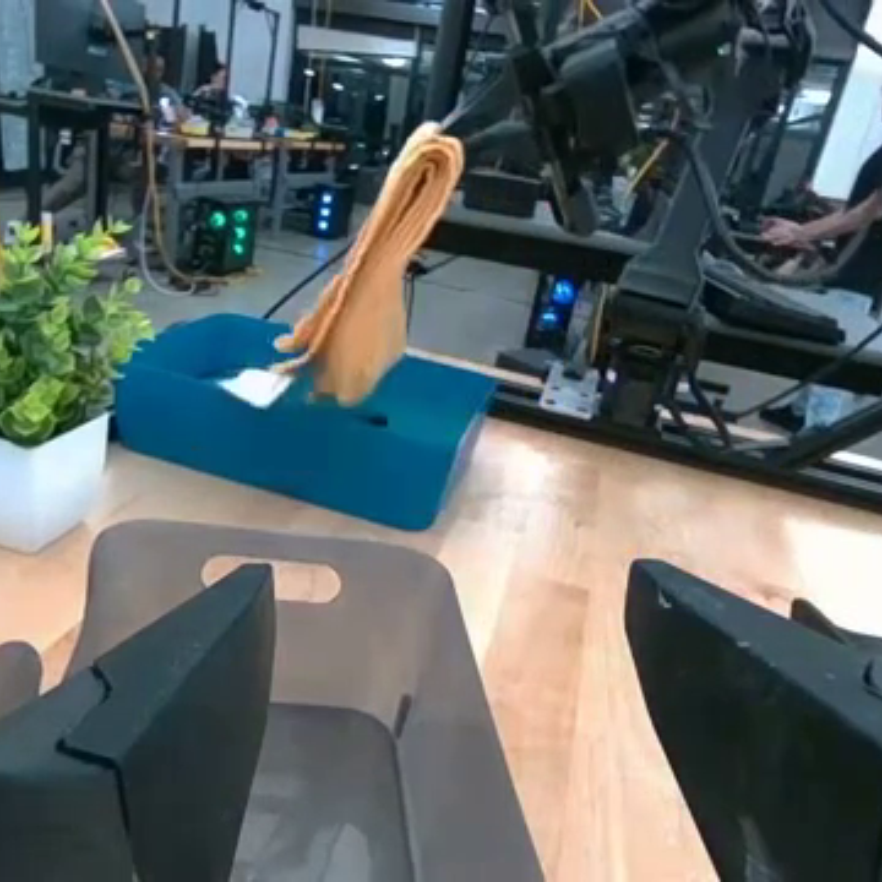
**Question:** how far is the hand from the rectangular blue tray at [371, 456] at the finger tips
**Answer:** Approximately 15.6 in.

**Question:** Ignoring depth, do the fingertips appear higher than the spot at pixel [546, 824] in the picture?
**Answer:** Yes.

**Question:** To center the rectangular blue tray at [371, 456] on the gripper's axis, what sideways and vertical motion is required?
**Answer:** Left by 0.5 in, then down by 4.8 in.

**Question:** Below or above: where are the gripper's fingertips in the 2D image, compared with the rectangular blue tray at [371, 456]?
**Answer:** Below.

